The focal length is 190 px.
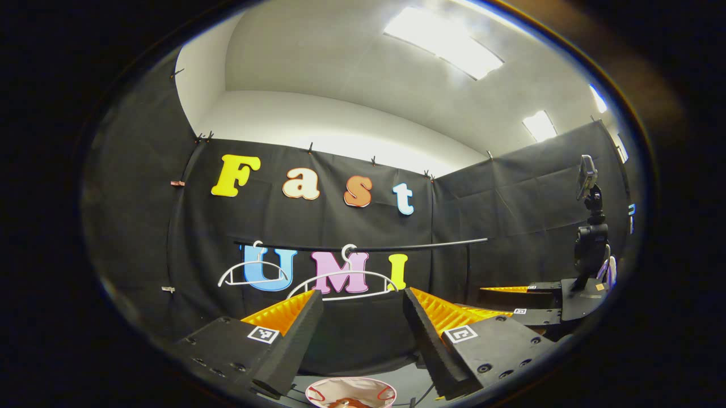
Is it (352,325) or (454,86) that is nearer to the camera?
(352,325)

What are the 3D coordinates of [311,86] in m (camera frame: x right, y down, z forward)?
(-0.594, -1.587, 1.608)

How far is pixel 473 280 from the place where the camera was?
787mm

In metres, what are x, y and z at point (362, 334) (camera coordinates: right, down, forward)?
(-0.001, 0.807, 0.773)

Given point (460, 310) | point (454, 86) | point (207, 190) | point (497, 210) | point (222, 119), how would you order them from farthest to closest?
point (454, 86) > point (222, 119) > point (497, 210) > point (207, 190) > point (460, 310)

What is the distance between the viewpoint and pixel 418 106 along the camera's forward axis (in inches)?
72.83

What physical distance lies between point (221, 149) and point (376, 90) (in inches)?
68.82

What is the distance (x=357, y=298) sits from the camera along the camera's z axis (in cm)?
88.4

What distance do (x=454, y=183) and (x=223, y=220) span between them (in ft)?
4.568

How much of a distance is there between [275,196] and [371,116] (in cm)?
157.3

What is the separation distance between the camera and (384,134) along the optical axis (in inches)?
69.85

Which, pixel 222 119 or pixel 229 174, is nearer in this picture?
pixel 229 174

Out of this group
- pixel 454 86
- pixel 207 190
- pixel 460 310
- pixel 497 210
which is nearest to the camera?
pixel 460 310

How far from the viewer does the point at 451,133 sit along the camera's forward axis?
2206 millimetres

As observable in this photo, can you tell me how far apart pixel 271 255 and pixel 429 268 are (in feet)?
3.041

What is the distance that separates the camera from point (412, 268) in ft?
3.298

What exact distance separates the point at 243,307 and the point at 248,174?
0.800 metres

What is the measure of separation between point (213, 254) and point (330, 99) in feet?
6.696

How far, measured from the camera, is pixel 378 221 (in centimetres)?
106.6

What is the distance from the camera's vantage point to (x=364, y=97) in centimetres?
179.9

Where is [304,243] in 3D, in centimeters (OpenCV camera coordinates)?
(-28.8, 20.9, 86.2)

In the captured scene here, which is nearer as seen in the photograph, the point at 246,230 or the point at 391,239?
the point at 246,230

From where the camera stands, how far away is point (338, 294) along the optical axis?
0.840 metres
